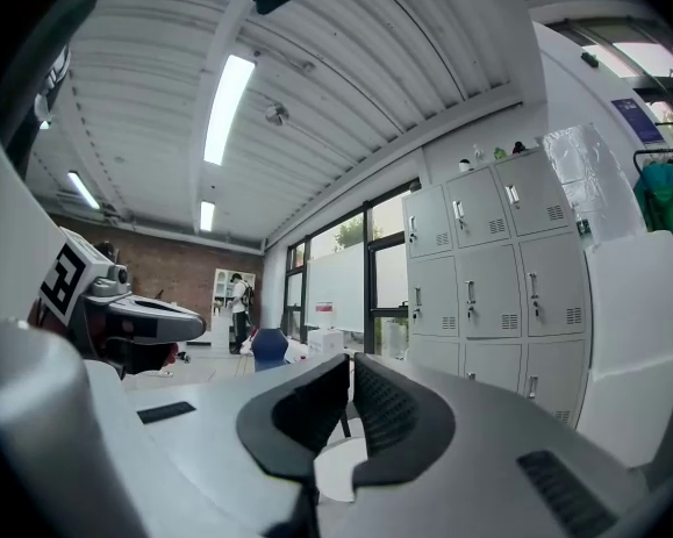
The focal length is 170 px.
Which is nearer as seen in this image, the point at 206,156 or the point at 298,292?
the point at 206,156

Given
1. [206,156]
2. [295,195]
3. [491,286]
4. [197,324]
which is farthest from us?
[295,195]

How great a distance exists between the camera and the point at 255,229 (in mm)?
4139

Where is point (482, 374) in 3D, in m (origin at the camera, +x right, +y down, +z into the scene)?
(0.690, 0.516, 0.599)

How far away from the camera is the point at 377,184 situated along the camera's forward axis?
6.861 ft

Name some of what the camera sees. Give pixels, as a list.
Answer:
- cushion [339, 471]

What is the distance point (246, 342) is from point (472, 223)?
2.989m

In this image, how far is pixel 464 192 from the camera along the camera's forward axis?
2.610 ft

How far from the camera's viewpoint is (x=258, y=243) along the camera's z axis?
485.2 cm

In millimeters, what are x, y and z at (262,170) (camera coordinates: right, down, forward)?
(-1095, -1418, 2257)

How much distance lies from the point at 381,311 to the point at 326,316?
66.7 cm

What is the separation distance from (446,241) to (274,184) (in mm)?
2639

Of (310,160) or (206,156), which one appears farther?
(310,160)

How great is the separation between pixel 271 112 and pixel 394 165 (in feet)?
4.627

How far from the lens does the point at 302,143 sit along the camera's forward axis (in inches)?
73.03

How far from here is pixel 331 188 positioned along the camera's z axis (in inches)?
100.61

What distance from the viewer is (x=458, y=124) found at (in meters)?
1.171

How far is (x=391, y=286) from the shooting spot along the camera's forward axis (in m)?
2.011
